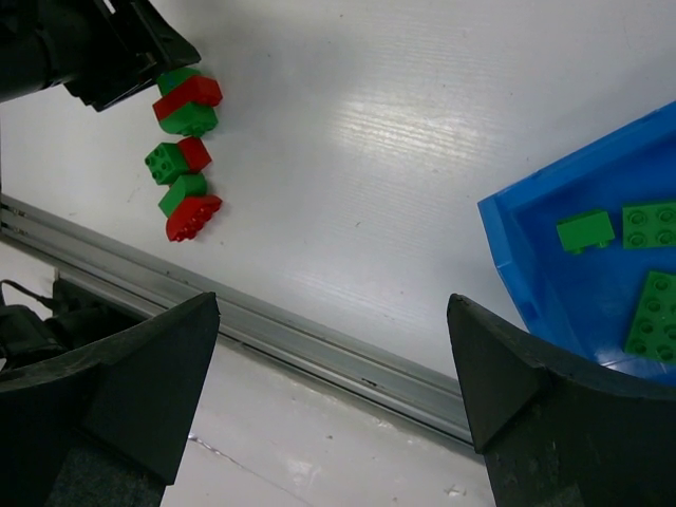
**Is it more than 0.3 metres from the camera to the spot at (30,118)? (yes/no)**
Yes.

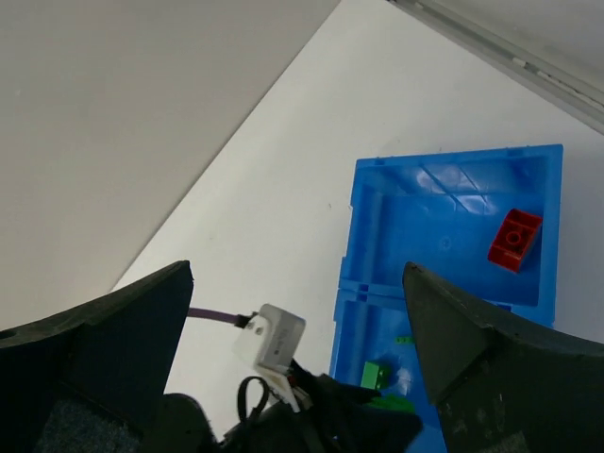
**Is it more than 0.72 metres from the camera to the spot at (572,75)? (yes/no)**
No.

